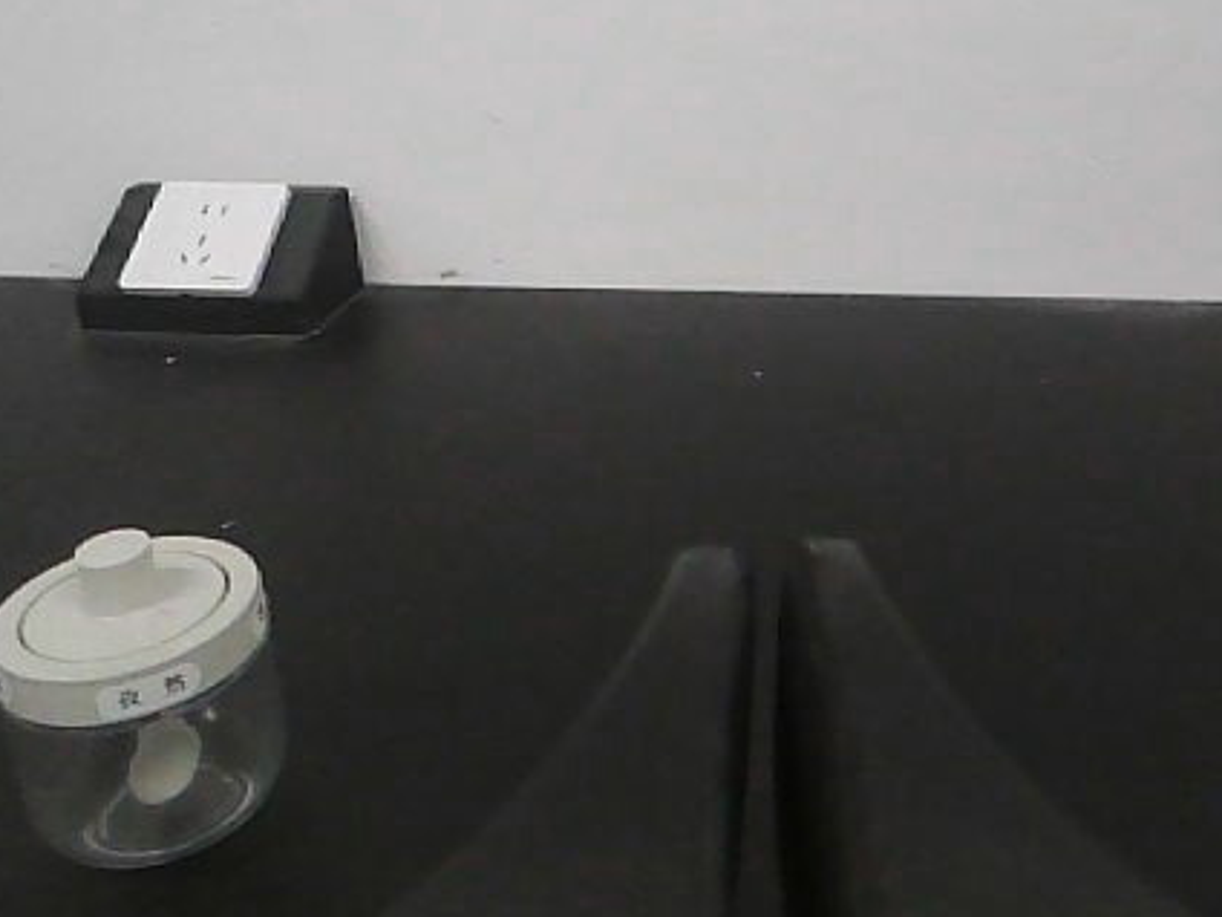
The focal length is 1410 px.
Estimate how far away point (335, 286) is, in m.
0.906
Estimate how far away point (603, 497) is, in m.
0.672
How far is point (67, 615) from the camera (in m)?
0.443
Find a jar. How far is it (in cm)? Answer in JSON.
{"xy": [134, 670], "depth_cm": 41.8}
